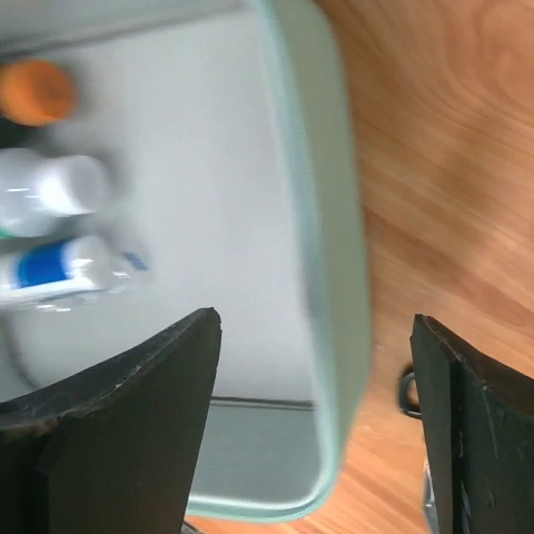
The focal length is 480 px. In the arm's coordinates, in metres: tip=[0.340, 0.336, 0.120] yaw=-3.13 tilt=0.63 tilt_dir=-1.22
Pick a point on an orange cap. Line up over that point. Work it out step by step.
Orange cap: pixel (30, 86)
Spot straight below the gripper: (323, 307)
Gap right in the image ≈ -0.150 m
Gap up in the image ≈ 0.078 m
Image right, in the arm's axes = (cos(yaw), sin(yaw)) = (cos(-3.13), sin(-3.13)) = (-1.000, -0.012)
Image up, in the arm's axes = (-sin(yaw), cos(yaw)) = (0.012, -1.000)
Move = gap right × image right + gap up × image up = -0.150 × (-1.000, -0.012) + 0.078 × (0.012, -1.000) = (0.151, -0.076) m
Goal = tip + move = (0.340, 0.336) + (0.151, -0.076) = (0.491, 0.260) m
Distance to move = √(0.151² + (-0.076)²) = 0.169 m
Already lined up (within 0.02 m)? 0.169 ≥ 0.02, so no
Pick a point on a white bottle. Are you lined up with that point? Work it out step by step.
White bottle: pixel (1, 195)
Spot straight below the gripper: (323, 307)
Gap right in the image ≈ -0.172 m
Gap up in the image ≈ 0.028 m
Image right, in the arm's axes = (cos(yaw), sin(yaw)) = (cos(-3.13), sin(-3.13)) = (-1.000, -0.012)
Image up, in the arm's axes = (-sin(yaw), cos(yaw)) = (0.012, -1.000)
Move = gap right × image right + gap up × image up = -0.172 × (-1.000, -0.012) + 0.028 × (0.012, -1.000) = (0.172, -0.026) m
Goal = tip + move = (0.340, 0.336) + (0.172, -0.026) = (0.512, 0.310) m
Distance to move = √(0.172² + (-0.026)²) = 0.174 m
Lined up (within 0.02 m)? 0.174 ≥ 0.02, so no
